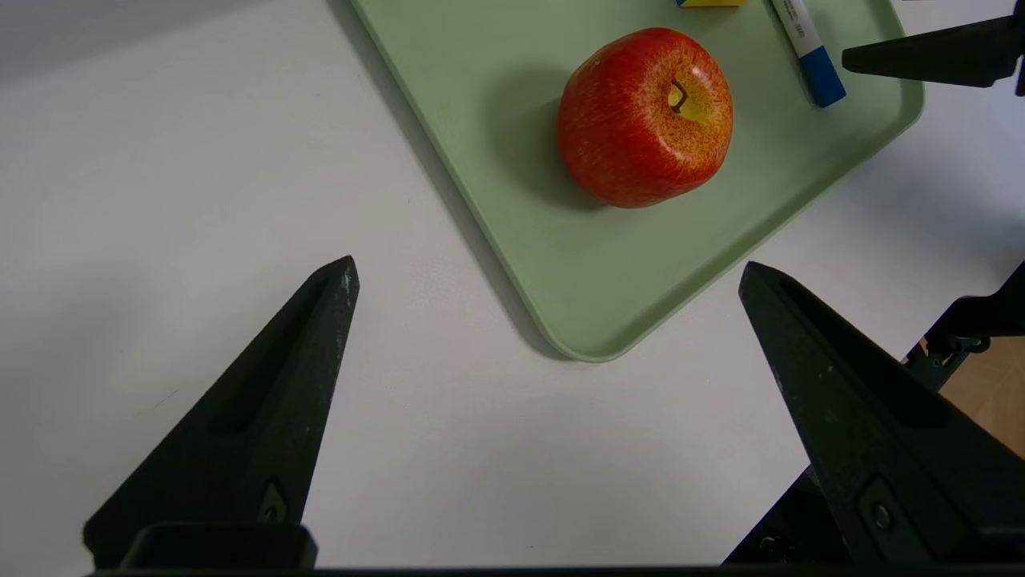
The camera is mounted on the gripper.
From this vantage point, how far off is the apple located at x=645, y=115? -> The depth is 21.2 centimeters.
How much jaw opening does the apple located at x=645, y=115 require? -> Close to 8.1 centimeters.
